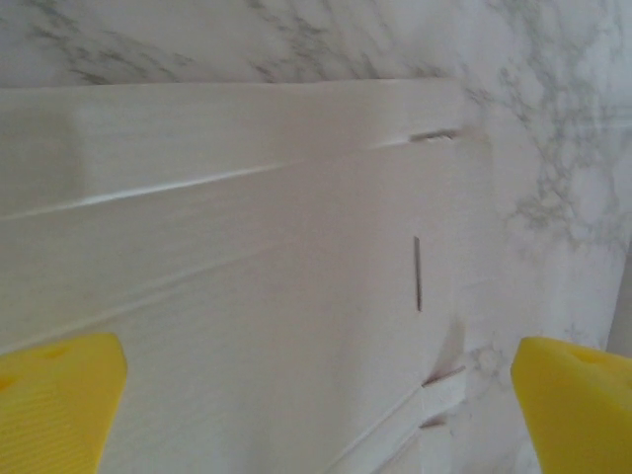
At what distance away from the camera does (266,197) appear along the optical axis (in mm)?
130

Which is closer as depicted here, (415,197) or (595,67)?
(415,197)

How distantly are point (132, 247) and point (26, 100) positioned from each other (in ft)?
0.136

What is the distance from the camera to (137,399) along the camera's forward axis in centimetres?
11.1

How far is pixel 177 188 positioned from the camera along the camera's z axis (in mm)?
110

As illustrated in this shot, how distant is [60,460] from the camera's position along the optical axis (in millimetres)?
73

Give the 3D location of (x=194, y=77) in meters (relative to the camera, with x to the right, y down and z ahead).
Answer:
(-0.034, -0.045, 0.109)

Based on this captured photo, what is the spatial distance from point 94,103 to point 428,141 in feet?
0.467

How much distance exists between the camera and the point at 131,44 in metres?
0.097

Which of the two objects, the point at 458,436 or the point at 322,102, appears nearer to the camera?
the point at 322,102

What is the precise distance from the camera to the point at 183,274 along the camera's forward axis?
0.376ft

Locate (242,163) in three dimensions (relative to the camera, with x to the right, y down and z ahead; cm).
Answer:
(-2.3, -2.3, 12.2)

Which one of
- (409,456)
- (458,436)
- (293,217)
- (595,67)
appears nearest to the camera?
(293,217)

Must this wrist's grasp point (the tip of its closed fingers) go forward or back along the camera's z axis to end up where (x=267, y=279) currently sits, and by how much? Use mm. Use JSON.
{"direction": "forward", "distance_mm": 40}

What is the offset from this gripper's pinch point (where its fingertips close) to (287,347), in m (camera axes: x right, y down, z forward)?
(-0.011, 0.012, 0.050)

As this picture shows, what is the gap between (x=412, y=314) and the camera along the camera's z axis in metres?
0.197

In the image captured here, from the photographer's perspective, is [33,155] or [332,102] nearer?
[33,155]

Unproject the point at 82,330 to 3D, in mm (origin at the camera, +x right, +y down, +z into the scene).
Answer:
(-60, 25, 99)

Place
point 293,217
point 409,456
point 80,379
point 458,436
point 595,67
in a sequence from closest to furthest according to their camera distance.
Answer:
point 80,379 < point 293,217 < point 409,456 < point 458,436 < point 595,67

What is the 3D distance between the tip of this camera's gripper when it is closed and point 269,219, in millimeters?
54

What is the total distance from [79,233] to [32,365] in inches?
1.34

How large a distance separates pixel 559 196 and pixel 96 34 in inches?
13.19

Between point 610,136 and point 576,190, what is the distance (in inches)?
3.98

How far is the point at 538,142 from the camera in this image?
27.1 cm

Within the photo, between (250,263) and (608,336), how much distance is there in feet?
2.007

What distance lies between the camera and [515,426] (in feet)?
1.054

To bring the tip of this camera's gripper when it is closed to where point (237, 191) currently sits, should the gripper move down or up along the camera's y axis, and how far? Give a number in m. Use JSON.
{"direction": "up", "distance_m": 0.044}
